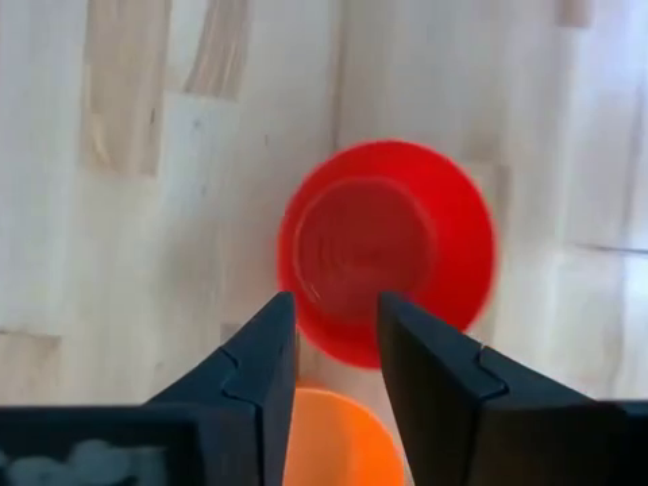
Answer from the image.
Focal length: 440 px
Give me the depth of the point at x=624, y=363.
Maybe 0.318 m.

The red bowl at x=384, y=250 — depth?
Roughly 0.267 m from the viewpoint.

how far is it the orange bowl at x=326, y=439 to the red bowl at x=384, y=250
It comes to 0.120 m.

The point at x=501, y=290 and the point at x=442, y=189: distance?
roughly 0.090 m

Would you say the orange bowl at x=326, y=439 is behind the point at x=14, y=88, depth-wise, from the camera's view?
Yes

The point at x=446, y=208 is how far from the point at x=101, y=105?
Roughly 0.201 m in a straight line.

